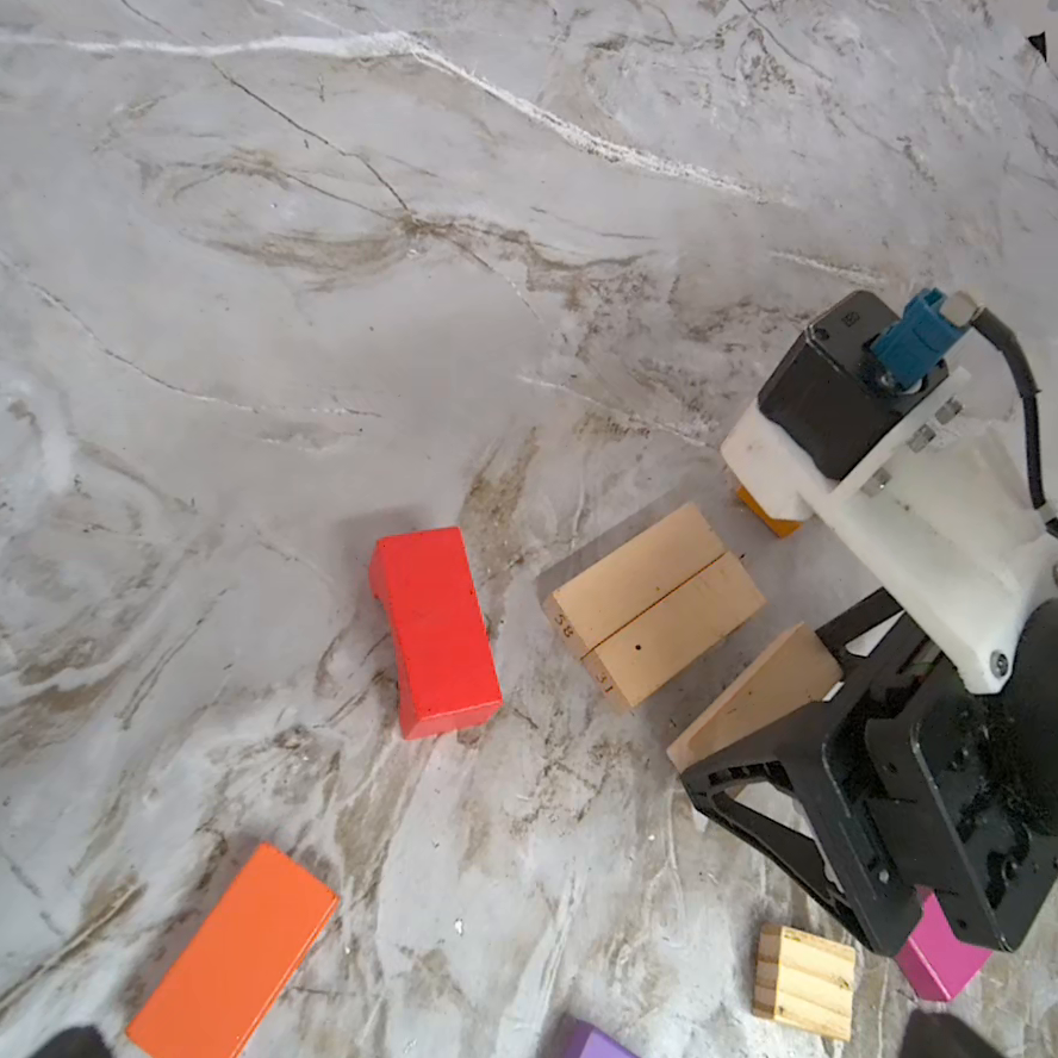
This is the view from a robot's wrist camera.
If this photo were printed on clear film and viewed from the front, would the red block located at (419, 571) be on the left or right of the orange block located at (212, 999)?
right
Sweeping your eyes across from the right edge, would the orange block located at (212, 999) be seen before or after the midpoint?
after
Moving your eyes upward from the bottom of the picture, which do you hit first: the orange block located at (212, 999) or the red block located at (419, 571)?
the orange block
